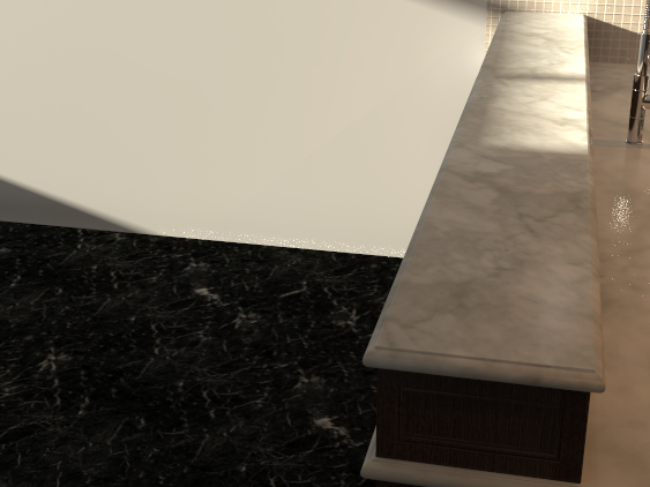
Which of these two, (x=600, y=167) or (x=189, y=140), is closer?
(x=600, y=167)

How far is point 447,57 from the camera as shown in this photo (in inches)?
161

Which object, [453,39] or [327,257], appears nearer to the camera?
[453,39]

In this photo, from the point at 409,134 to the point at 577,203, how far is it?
2340mm

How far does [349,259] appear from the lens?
14.6ft

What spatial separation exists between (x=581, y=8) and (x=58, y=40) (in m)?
2.23

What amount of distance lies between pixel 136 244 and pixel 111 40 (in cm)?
91

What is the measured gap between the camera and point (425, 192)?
433 centimetres

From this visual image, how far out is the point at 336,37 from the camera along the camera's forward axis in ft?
13.7

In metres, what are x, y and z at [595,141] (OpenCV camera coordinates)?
(0.79, -0.30, 2.97)

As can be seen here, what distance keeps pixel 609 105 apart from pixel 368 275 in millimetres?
1348

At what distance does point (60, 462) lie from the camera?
10.0 ft

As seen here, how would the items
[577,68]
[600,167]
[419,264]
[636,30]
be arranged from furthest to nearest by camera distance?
[636,30]
[577,68]
[600,167]
[419,264]

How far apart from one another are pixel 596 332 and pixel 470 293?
206 millimetres

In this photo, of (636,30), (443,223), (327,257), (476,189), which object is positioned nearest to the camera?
(443,223)

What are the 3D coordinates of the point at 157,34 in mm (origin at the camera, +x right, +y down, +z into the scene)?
(-715, -895, 4339)

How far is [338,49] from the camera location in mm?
4185

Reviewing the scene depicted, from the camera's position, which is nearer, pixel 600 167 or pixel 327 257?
pixel 600 167

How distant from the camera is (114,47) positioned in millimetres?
4410

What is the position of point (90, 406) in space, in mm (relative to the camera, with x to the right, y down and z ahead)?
(-760, 529, 3337)

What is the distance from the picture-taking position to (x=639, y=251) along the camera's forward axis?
7.24 feet

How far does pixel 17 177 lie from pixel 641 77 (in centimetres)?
301

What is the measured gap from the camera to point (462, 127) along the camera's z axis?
244 cm
